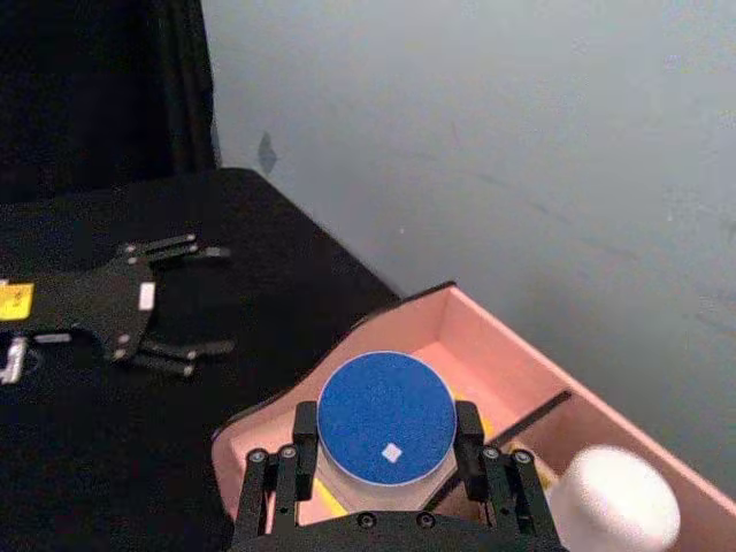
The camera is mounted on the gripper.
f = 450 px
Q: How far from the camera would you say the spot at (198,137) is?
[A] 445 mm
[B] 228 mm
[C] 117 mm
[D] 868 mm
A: [D]
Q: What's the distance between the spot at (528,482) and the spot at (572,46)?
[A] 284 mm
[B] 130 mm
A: [A]
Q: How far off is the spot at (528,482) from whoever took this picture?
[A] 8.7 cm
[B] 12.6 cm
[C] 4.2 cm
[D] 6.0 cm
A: [B]
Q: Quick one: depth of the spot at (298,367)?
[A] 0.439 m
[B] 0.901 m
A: [A]
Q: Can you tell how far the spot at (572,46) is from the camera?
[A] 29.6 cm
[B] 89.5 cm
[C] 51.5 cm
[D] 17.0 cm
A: [A]
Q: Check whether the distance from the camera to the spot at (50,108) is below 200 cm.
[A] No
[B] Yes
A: [B]
